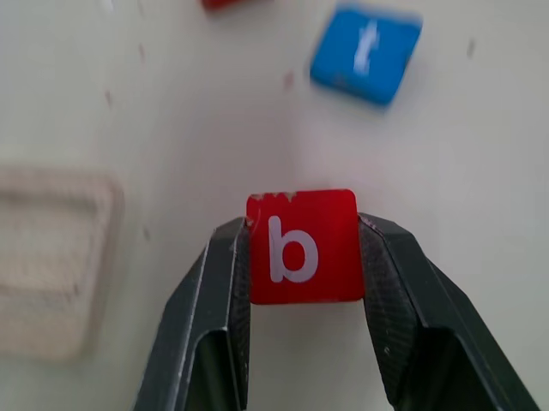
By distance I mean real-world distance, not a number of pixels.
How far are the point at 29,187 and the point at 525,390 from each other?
0.149 meters

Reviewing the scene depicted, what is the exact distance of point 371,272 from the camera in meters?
0.084

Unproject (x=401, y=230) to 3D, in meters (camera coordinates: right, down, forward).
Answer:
(0.032, 0.006, 0.082)

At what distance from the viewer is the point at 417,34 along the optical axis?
11.7cm

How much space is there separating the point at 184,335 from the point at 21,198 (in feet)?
0.330

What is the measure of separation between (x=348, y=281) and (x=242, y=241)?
31 millimetres

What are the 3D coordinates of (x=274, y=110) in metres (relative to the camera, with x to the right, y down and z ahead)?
(0.001, -0.035, 0.125)

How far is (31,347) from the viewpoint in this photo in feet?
0.358

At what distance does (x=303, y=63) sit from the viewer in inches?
5.02

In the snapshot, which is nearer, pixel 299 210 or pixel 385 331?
pixel 385 331

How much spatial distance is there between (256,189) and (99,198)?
0.183ft

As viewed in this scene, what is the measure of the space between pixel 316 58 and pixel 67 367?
13.6 centimetres

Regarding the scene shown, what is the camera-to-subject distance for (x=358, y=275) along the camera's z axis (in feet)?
0.302

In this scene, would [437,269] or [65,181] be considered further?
[65,181]

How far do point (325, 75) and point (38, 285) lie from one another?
12.4 cm

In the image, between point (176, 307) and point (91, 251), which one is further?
point (91, 251)

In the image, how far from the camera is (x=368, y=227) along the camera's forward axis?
88mm

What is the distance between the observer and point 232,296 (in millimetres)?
64

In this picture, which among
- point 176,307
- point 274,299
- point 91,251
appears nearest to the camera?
point 176,307

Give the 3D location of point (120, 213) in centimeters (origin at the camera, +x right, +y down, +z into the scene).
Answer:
(-5.2, 0.3, 11.7)

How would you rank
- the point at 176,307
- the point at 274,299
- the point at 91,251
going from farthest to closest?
1. the point at 91,251
2. the point at 274,299
3. the point at 176,307

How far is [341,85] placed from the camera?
0.121m

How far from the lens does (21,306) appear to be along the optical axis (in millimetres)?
111
